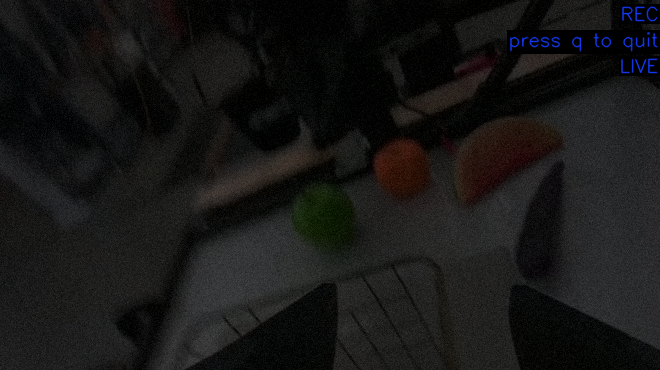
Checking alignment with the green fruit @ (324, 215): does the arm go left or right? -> Left.
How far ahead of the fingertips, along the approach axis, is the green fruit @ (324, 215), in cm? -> Approx. 36.3 cm.
